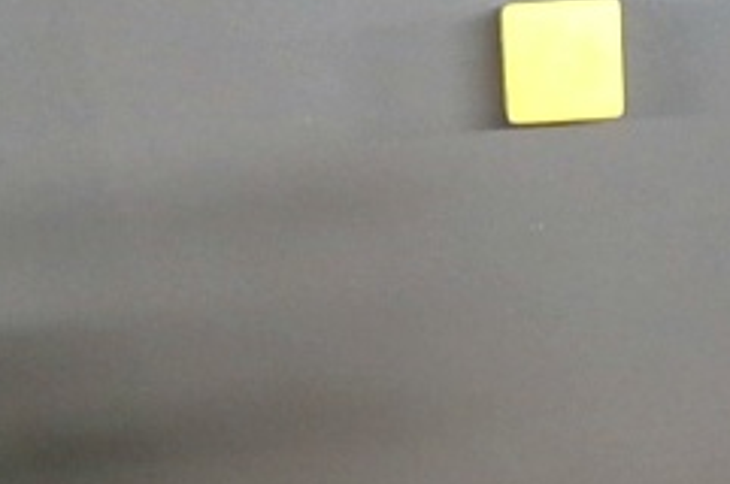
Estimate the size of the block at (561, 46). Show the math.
True span ≈ 5.0 cm
Edge pixels: (561, 1), (561, 122)
Apparent span = 122 − 1 = 121 px
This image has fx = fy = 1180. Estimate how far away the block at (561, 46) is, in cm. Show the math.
Distance = focal length × true span / apparent span = 1180 × 5.0 / 121 = 48.8 cm
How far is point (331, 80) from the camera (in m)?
0.537
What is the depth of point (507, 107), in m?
0.505
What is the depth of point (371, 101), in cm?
53.9
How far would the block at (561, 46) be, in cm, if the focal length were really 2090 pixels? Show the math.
Distance = focal length × true span / apparent span = 2090 × 5.0 / 121 = 86.4 cm
